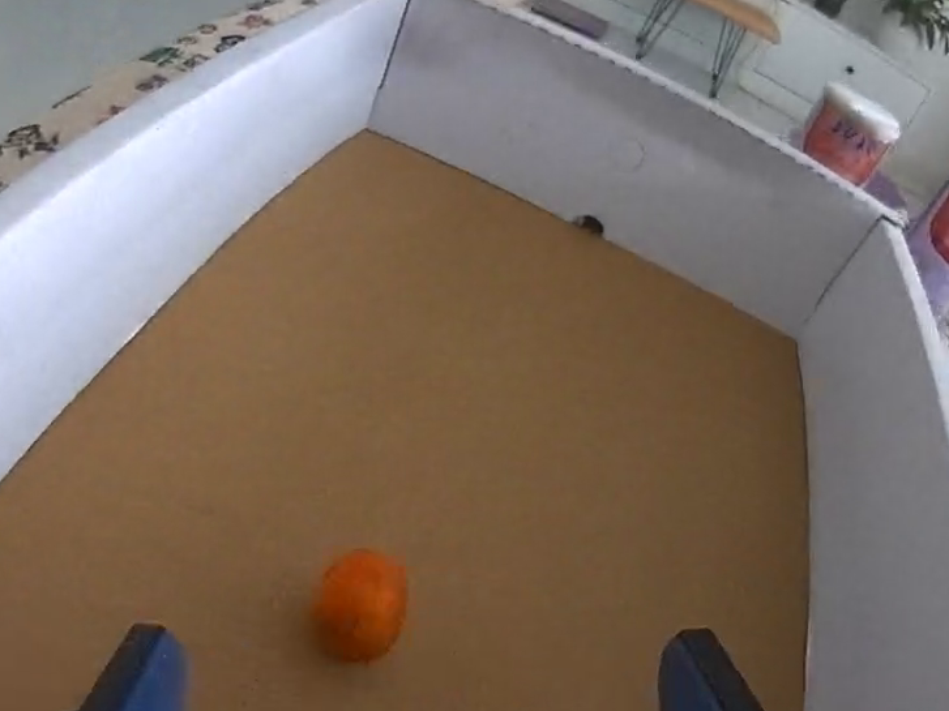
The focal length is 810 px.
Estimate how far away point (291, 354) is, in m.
0.312
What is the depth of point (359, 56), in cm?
37.9
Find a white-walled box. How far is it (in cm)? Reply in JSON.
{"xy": [8, 348], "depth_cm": 21.2}
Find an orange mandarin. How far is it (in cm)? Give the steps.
Pixel: (358, 603)
Edges: (358, 549), (358, 664)
Size in pixels = 664 − 549 = 115 px
Physical size ≈ 3.4 cm
Distance from the camera = focal length × physical size / size in pixels = 810 × 3.4 / 115 = 23.9 cm
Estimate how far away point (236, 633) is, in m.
0.231
